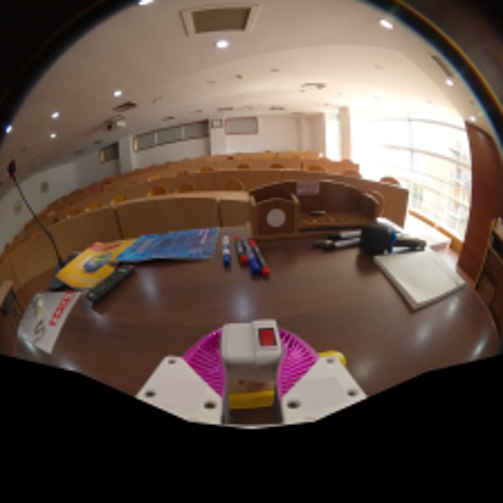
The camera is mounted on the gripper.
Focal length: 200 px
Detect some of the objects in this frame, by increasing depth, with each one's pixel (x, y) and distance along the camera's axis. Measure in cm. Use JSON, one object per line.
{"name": "black remote control", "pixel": [108, 284], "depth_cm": 34.0}
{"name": "blue marker", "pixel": [254, 266], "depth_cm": 39.3}
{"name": "black microphone", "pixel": [378, 239], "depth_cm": 41.1}
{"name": "yellow booklet", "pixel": [93, 266], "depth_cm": 42.6}
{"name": "red marker", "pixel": [241, 250], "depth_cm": 45.8}
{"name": "blue booklet", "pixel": [191, 243], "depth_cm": 52.7}
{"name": "wooden chair", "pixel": [234, 185], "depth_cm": 244.3}
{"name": "wooden chair", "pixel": [187, 187], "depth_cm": 283.3}

